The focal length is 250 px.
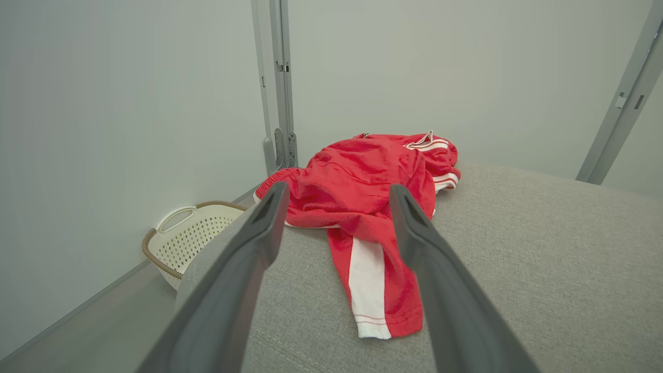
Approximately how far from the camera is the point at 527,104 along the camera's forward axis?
2.127 feet

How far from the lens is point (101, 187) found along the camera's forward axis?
1.657 ft

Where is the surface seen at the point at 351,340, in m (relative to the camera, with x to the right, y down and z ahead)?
(0.019, 0.138, 0.216)

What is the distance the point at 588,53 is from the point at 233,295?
85.6 cm

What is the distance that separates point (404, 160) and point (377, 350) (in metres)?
0.220

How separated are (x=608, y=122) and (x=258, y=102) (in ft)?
3.154

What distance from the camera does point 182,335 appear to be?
0.053 meters

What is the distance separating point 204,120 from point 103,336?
1.779 ft

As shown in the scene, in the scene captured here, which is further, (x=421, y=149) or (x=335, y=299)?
(x=421, y=149)

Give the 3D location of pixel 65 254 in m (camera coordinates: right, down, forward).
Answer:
(-0.521, 0.147, 0.473)

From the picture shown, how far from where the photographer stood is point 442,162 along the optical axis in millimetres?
362

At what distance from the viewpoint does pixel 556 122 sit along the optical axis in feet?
2.090

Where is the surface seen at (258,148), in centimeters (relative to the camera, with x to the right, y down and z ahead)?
(-25.1, -10.7, 88.4)

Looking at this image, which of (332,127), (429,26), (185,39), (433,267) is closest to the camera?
(433,267)

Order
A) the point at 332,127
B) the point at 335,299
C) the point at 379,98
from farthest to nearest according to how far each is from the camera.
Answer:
the point at 332,127 → the point at 379,98 → the point at 335,299

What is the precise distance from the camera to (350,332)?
0.220 m

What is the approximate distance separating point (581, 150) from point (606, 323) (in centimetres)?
63.5

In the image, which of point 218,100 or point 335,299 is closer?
point 335,299

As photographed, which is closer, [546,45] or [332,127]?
[546,45]

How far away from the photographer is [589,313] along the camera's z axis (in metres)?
0.212

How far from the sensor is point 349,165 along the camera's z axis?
34.9cm

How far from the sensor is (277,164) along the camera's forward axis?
3.303 feet

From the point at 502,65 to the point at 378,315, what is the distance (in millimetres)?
710
